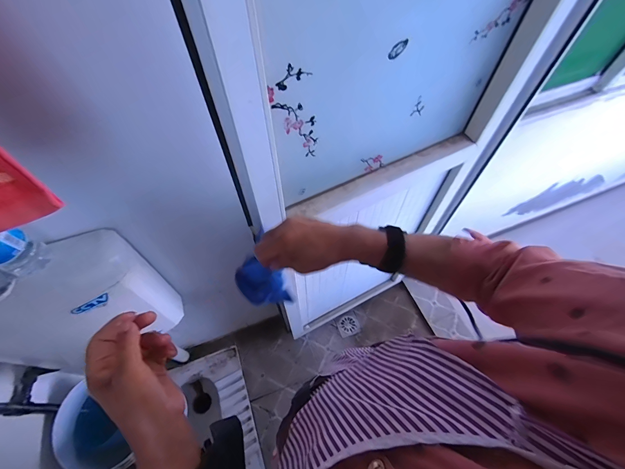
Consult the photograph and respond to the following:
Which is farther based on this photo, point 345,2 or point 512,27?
point 345,2

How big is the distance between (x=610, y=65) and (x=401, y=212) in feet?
3.379

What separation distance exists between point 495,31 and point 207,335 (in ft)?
4.439

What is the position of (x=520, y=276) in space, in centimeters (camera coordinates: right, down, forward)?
(19.6, 3.9, 28.0)

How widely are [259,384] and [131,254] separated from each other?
848 mm

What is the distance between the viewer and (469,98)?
23.23 inches

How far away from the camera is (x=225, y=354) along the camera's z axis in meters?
1.307

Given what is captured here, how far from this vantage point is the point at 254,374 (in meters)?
1.247

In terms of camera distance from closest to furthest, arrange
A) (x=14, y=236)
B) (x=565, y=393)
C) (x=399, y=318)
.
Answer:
(x=565, y=393), (x=14, y=236), (x=399, y=318)

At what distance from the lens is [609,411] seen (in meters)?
0.150

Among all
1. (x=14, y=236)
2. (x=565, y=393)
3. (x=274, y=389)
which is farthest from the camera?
(x=274, y=389)

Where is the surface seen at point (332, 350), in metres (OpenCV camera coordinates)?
(0.088, 0.505, 1.295)

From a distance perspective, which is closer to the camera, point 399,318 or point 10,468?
point 10,468

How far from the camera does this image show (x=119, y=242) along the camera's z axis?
593 mm

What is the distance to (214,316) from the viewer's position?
126.4cm

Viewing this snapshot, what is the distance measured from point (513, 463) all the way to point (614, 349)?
84mm

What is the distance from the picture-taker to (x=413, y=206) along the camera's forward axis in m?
0.817

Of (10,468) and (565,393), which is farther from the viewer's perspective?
(10,468)

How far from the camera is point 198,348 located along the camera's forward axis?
1338mm

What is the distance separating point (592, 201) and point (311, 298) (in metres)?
1.818

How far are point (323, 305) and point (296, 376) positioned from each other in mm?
313

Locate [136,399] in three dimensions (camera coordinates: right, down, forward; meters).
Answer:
(-0.163, 0.154, 0.277)

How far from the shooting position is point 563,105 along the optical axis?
93.4cm
